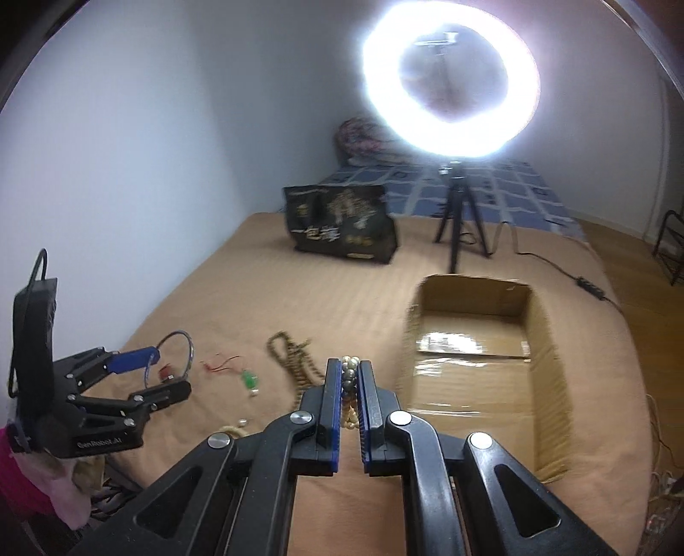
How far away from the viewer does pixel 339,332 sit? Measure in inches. Its depth is about 15.2 in.
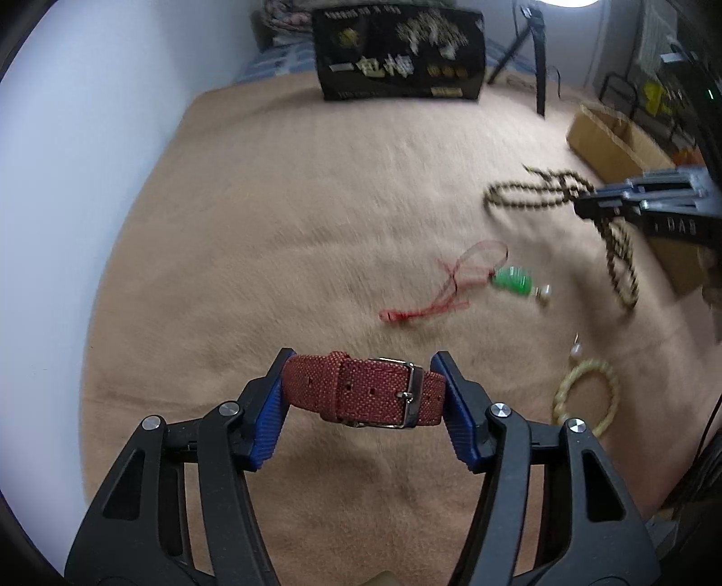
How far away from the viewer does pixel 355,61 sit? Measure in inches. Its depth is about 11.2 in.
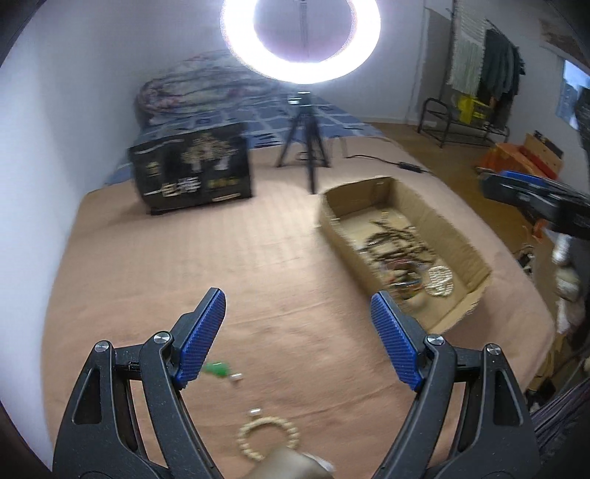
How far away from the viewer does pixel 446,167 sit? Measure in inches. Its depth is about 52.3 in.
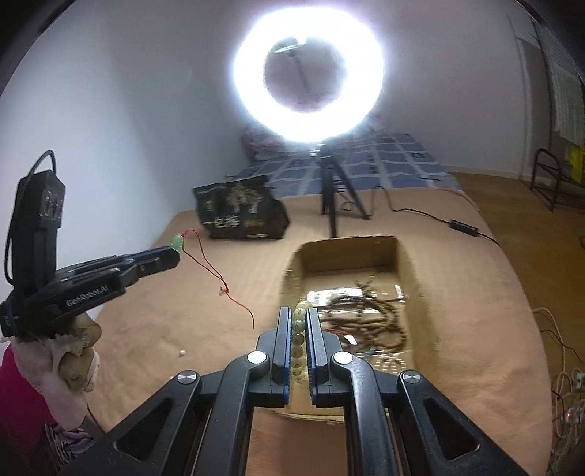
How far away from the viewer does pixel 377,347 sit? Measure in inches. Its depth is about 10.2 in.
